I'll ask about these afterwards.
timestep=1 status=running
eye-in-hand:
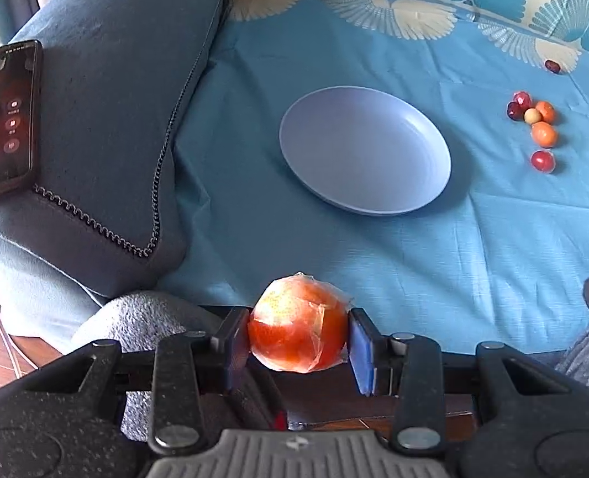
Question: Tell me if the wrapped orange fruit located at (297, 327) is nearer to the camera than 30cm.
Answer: yep

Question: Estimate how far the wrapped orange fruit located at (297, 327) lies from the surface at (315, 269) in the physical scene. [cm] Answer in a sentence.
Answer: A string stretched from the surface at (315, 269) to the wrapped orange fruit located at (297, 327) would measure 25.2cm.

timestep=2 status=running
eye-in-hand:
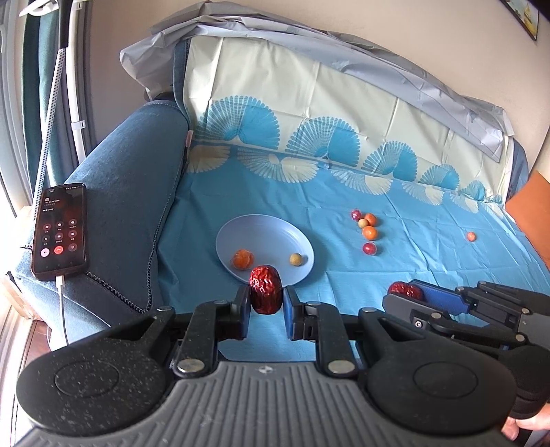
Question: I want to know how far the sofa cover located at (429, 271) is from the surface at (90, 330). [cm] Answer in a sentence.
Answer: A straight line from the sofa cover located at (429, 271) to the surface at (90, 330) would be 73.9cm long.

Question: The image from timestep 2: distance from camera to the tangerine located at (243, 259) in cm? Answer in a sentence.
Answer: Measured from the camera, the tangerine located at (243, 259) is 46.9cm away.

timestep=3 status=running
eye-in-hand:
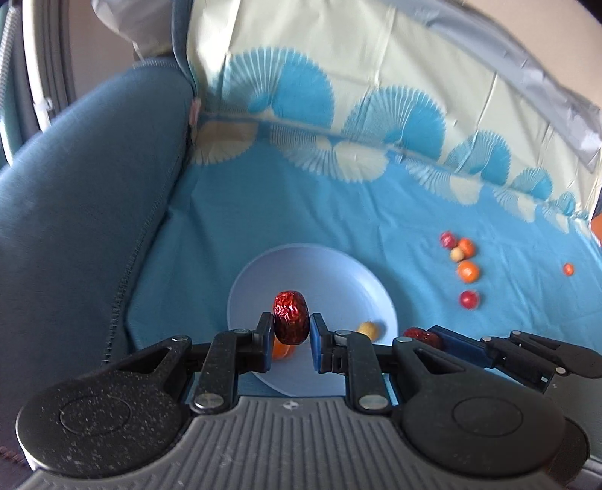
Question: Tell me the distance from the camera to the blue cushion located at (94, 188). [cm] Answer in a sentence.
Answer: From the lens, the blue cushion located at (94, 188) is about 22.4cm away.

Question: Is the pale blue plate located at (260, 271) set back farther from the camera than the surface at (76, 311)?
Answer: yep

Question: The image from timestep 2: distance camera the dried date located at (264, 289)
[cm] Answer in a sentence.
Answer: The dried date located at (264, 289) sits 13.8cm from the camera.

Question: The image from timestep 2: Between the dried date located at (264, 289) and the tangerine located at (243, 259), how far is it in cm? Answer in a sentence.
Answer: The distance of the tangerine located at (243, 259) from the dried date located at (264, 289) is about 33.5cm.

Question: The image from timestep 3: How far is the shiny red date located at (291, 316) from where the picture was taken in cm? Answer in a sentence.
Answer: In camera coordinates, the shiny red date located at (291, 316) has a depth of 13.8cm.

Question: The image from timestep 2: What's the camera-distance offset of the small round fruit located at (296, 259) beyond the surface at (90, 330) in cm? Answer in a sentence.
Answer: Seen from the camera, the small round fruit located at (296, 259) lies further off than the surface at (90, 330) by about 25.6cm.

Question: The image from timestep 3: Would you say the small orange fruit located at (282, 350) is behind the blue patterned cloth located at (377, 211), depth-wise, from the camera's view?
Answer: nope

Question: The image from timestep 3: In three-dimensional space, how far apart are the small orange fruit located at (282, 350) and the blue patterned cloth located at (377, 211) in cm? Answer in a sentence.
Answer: A string stretched from the small orange fruit located at (282, 350) to the blue patterned cloth located at (377, 211) would measure 32.1cm.

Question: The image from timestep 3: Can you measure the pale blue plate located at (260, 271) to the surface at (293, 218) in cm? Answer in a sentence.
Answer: The actual distance between the pale blue plate located at (260, 271) and the surface at (293, 218) is close to 13.3cm.

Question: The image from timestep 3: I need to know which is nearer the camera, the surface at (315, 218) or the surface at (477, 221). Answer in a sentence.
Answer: Looking at the surface at (315, 218) and the surface at (477, 221), the camera sits closer to the surface at (315, 218).

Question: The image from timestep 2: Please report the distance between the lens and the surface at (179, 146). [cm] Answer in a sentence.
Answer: The camera sees the surface at (179, 146) at a depth of 65.2cm.

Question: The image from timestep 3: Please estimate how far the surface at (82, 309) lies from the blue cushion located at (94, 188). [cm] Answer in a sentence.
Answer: The straight-line distance between the surface at (82, 309) and the blue cushion located at (94, 188) is 12.1cm.

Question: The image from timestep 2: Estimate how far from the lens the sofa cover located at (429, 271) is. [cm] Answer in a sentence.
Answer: From the look of it, the sofa cover located at (429, 271) is 58.0cm from the camera.

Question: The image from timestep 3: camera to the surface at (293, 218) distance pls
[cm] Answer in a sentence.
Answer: From where the picture was taken, the surface at (293, 218) is about 43.7cm away.

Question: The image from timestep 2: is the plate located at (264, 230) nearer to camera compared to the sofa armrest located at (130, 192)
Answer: nope

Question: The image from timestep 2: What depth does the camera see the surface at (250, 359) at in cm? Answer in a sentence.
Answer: The z-distance from the camera to the surface at (250, 359) is 36.1cm.

